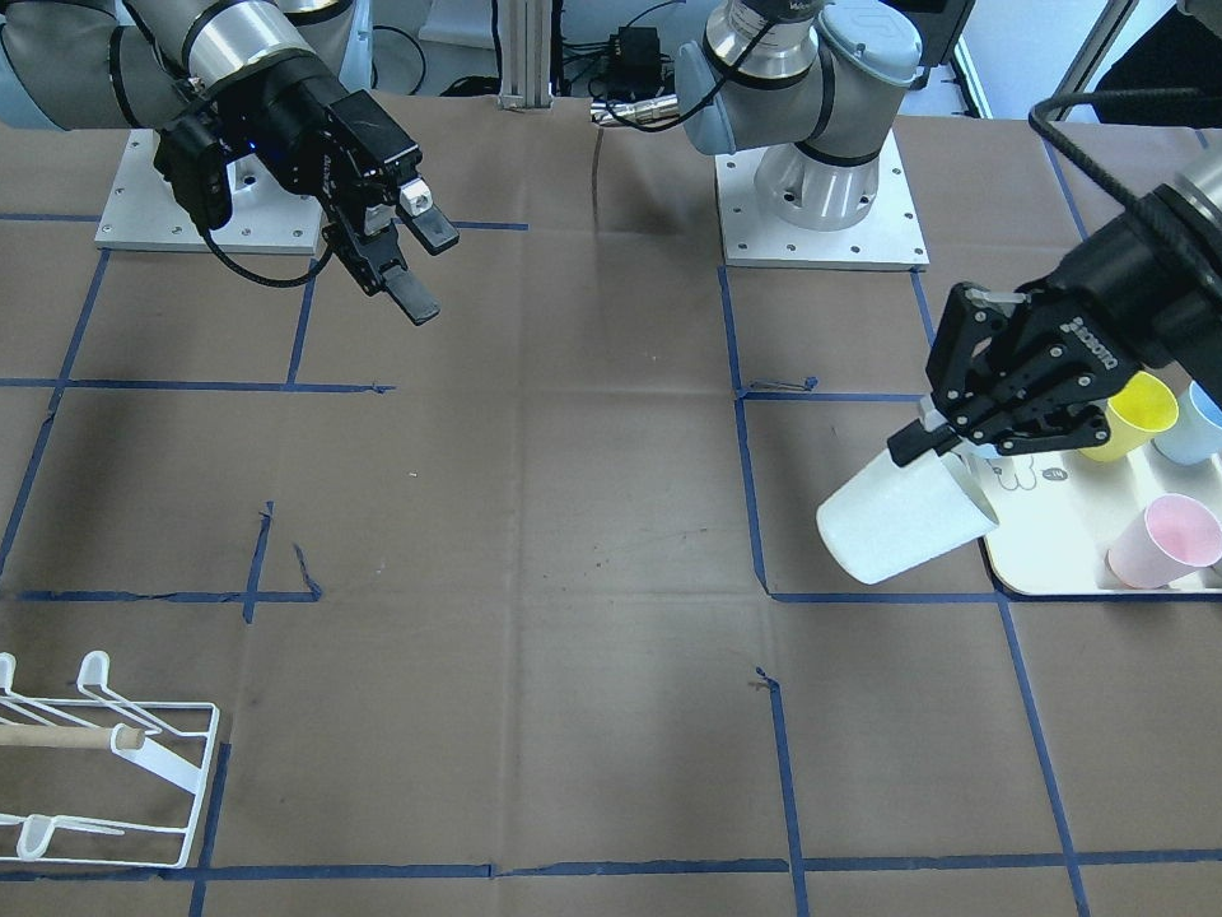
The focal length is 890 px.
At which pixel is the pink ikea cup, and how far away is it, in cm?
(1175, 536), 87.4 cm
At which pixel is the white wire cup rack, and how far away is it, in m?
(145, 804), 0.745 m
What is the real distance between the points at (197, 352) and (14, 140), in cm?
44.0
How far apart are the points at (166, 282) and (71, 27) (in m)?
0.402
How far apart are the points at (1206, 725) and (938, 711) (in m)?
0.251
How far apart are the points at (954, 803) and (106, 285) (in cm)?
103.6
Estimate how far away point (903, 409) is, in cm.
98.5
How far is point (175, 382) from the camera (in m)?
0.953
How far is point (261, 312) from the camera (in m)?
1.012
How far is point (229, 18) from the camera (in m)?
0.566
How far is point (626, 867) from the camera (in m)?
0.741
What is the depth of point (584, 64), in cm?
228.2
